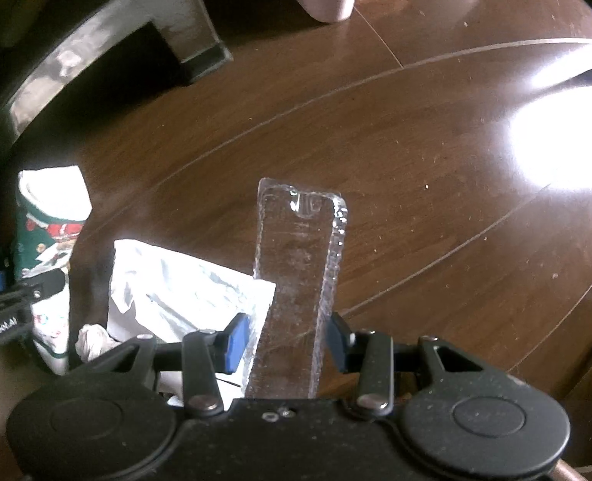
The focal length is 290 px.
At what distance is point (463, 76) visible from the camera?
0.191 m

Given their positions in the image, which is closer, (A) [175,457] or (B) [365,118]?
(A) [175,457]

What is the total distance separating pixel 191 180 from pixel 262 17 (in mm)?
153

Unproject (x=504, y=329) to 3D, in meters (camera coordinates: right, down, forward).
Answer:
(0.184, 0.076, 0.192)

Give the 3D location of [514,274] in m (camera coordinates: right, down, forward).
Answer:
(0.189, 0.027, 0.192)

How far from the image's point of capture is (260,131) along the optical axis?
0.189m

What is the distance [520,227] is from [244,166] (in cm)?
23.4

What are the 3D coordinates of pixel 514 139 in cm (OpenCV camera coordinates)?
(19.9, -9.5, 19.1)

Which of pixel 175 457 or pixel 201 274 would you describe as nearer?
pixel 175 457

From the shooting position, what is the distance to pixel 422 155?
0.191 m

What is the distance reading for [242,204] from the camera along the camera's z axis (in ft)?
0.621

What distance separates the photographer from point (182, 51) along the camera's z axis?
5.80 inches

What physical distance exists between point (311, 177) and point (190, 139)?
9.2 cm

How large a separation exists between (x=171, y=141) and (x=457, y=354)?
0.213m

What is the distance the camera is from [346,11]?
17.2cm

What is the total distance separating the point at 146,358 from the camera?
69 mm

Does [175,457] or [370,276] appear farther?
[370,276]

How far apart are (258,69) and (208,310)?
18.1 cm

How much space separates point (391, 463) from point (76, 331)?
264mm

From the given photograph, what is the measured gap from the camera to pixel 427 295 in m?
0.192

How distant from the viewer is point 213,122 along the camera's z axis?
188 millimetres
